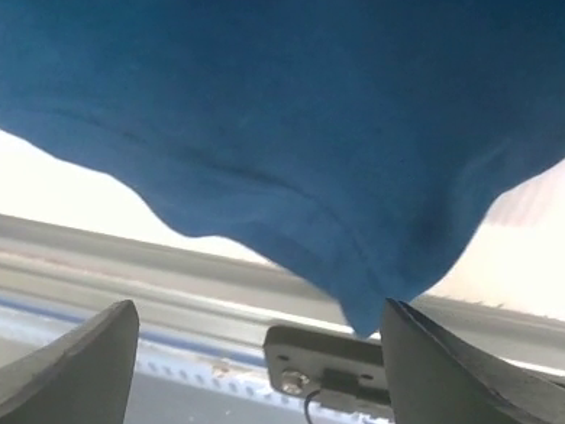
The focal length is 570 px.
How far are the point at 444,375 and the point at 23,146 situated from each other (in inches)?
6.65

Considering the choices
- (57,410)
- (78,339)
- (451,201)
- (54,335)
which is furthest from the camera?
(54,335)

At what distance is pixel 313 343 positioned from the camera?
0.265 metres

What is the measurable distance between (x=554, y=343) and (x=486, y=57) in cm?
15.0

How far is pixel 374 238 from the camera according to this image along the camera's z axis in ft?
0.565

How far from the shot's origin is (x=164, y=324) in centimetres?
29.4

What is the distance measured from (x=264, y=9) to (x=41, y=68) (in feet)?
0.197

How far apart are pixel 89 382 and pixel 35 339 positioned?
30.3cm

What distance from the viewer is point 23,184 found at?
221 mm

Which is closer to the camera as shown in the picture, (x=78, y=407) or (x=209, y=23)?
(x=78, y=407)

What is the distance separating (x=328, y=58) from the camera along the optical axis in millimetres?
133

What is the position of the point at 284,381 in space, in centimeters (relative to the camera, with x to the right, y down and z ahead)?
(0.1, 9.2, 30.2)

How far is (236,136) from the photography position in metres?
0.156

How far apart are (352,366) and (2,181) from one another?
0.588ft

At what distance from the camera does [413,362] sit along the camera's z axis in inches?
4.42

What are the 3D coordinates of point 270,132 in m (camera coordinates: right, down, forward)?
(-0.004, -0.021, 0.155)

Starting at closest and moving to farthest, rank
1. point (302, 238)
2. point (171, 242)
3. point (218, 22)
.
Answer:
point (218, 22) → point (302, 238) → point (171, 242)

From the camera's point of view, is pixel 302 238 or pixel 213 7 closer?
pixel 213 7

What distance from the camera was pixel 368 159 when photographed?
153 millimetres

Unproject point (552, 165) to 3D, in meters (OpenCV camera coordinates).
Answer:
(0.066, -0.011, 0.141)

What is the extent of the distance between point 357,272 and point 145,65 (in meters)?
0.095

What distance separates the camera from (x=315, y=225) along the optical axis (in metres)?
0.185

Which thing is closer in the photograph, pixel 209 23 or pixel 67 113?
pixel 209 23
